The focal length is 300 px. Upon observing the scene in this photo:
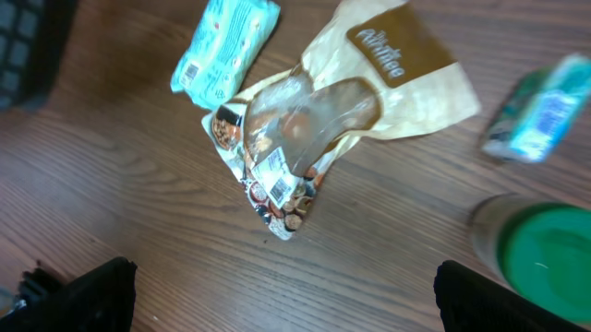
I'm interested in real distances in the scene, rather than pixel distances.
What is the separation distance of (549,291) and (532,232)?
0.034m

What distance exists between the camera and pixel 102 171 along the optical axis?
37.6 cm

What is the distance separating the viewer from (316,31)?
30.0 cm

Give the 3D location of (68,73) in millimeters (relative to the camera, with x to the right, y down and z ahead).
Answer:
(-298, -121, 394)

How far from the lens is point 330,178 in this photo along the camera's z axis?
29.4 cm

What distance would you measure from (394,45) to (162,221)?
307 mm

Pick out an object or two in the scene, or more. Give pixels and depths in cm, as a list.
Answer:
- green-lidded container (545, 254): 17.3 cm
- white label (274, 166): 27.0 cm

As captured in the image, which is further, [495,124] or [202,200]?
[202,200]

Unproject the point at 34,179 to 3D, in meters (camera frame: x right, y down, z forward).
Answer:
(-0.359, 0.021, 0.411)

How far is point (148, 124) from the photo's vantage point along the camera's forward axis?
0.357 metres

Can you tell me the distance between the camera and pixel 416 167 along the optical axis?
27.2 centimetres

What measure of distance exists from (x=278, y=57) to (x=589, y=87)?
247mm

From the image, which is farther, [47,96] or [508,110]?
[47,96]

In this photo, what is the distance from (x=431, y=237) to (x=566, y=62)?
162 mm

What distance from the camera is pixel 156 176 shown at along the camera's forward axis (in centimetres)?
35.3

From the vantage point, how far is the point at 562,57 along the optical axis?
24.1 cm

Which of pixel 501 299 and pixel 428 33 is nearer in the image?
pixel 501 299

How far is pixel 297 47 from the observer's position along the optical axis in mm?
305
